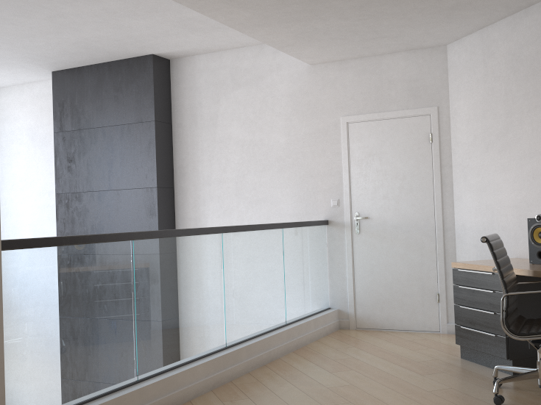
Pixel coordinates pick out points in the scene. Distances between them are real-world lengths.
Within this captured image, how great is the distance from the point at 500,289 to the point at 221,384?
204cm

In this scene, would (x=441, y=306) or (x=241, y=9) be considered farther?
(x=441, y=306)

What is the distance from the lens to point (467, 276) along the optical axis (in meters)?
4.85

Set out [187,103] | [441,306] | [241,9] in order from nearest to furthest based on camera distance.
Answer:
[241,9]
[441,306]
[187,103]

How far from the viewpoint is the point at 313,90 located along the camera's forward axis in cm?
668

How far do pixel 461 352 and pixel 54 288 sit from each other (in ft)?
10.4

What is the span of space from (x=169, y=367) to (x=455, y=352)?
2.40 metres

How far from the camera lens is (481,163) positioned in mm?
5605

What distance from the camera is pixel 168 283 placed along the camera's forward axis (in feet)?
13.9

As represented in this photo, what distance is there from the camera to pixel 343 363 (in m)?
5.04

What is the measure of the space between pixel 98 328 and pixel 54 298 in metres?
0.38

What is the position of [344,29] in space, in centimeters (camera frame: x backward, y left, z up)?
(-542, -62, 145)

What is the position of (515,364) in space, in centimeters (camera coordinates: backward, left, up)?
(-446, -169, -112)

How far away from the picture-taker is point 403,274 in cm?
625

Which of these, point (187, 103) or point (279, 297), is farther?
point (187, 103)

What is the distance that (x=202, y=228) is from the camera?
15.0 ft

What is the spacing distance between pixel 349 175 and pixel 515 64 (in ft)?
6.48

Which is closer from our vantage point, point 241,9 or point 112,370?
point 112,370

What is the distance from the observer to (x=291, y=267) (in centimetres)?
586

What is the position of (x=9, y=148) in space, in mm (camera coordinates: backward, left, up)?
(-8688, 3428, 708)

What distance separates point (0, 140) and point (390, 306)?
18.6 feet

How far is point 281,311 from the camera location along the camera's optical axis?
18.5 feet

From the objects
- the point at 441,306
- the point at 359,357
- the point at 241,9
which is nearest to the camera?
the point at 241,9
